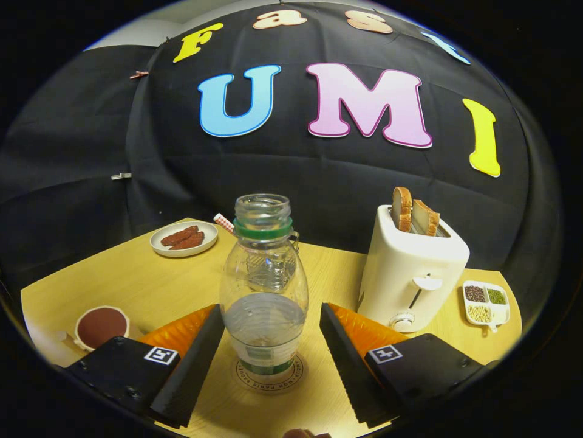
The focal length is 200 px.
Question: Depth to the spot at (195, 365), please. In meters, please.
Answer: approx. 0.061 m

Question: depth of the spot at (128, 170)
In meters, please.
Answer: approx. 0.723 m

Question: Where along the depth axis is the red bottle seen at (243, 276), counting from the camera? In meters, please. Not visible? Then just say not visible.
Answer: not visible

